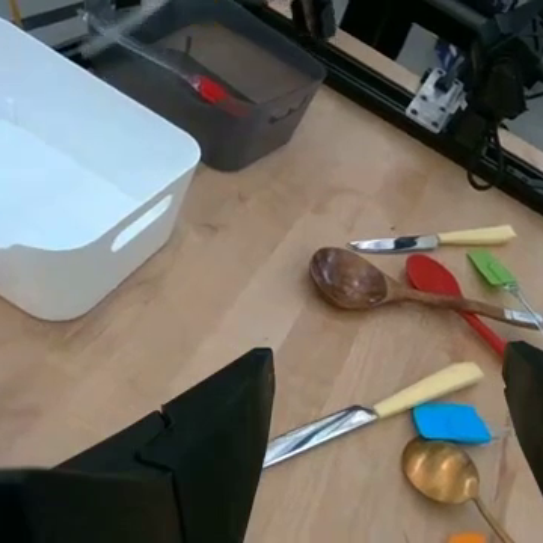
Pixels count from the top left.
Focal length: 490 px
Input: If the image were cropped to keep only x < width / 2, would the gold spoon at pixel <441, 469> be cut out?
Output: Yes.
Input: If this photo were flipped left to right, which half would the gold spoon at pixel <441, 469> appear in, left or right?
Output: Left.
